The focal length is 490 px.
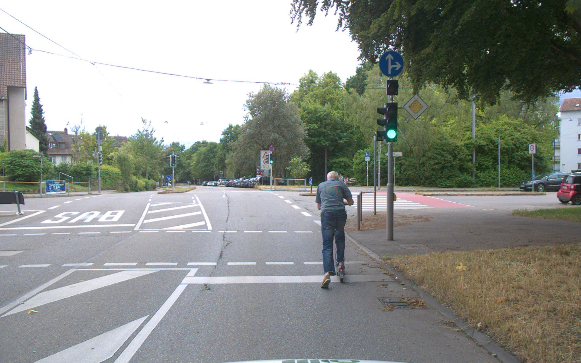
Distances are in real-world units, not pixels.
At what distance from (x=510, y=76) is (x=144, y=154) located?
2008 inches

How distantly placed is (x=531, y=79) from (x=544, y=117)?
3451cm

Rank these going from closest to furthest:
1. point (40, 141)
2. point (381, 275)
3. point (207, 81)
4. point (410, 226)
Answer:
point (381, 275) → point (410, 226) → point (207, 81) → point (40, 141)

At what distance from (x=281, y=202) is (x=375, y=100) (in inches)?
859

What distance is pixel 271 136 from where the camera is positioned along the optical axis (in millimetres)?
49520

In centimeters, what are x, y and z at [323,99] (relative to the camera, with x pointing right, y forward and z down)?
(398, 6989, -1071)

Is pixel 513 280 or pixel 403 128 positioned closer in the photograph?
pixel 513 280

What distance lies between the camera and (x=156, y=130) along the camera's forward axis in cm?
6188

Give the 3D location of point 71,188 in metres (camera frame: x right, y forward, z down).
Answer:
(-18.80, 41.08, 0.82)

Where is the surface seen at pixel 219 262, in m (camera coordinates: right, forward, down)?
(-1.35, 8.75, 1.44)

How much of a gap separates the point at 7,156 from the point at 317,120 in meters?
34.4

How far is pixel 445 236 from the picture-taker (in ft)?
38.9

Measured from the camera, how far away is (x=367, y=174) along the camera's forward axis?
46.1 metres

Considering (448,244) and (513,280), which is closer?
(513,280)

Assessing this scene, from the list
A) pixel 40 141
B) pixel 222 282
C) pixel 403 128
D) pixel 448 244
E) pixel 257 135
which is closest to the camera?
pixel 222 282

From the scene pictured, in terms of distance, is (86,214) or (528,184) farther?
(528,184)

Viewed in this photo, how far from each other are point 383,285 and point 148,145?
57.6 meters

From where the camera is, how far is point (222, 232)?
1321 centimetres

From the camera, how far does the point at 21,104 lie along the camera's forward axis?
144 ft

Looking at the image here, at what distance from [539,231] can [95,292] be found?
10.4m

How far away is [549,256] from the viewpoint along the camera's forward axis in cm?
721

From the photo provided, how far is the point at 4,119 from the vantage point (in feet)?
136

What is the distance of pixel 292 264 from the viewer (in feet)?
28.2
